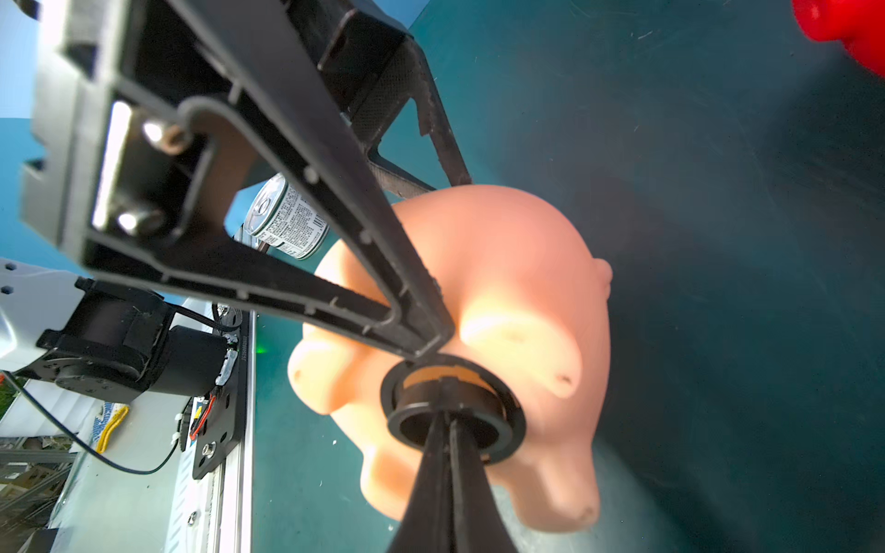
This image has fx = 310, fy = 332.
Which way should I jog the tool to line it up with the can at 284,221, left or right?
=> left
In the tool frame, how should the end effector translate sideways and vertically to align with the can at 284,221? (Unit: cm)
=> left by 17 cm, then down by 2 cm
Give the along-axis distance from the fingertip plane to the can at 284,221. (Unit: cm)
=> 25 cm
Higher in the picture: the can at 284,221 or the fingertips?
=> the can at 284,221
